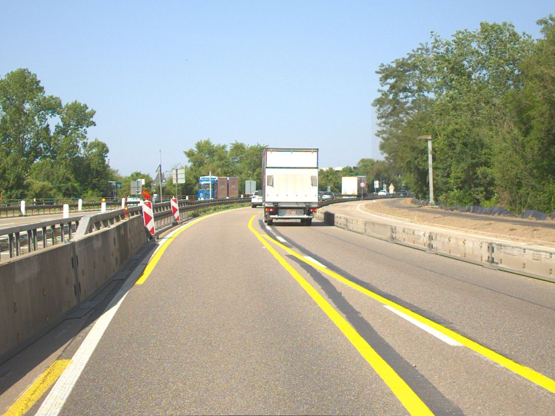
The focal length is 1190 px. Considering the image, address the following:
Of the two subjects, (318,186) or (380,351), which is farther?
(318,186)

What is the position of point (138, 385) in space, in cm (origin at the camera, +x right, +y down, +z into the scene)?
(-111, 141, 948)

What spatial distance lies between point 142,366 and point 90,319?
390 cm

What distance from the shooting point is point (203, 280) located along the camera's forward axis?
2049 centimetres

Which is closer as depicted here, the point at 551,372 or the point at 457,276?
the point at 551,372

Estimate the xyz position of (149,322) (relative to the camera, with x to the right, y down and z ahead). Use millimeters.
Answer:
(-1500, 1332, 13902)

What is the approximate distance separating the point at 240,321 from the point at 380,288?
545 cm

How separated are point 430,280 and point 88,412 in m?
13.1

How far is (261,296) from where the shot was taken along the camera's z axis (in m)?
17.5

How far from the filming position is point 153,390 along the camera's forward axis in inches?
363

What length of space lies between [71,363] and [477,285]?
34.6ft

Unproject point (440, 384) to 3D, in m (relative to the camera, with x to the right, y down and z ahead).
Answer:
(1.31, 1.41, 9.64)

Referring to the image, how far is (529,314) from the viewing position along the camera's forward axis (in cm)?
1500

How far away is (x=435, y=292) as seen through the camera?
18.2m

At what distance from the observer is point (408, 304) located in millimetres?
16344

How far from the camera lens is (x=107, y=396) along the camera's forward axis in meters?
8.88

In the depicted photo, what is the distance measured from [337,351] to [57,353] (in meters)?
2.69

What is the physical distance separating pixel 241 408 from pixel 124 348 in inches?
129

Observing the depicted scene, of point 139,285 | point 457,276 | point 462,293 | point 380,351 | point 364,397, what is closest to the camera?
point 364,397

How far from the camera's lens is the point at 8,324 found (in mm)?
10552

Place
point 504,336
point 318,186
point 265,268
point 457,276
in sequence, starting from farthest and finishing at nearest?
point 318,186 → point 265,268 → point 457,276 → point 504,336

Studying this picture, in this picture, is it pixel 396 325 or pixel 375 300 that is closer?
pixel 396 325

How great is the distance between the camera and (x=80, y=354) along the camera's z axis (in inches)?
443
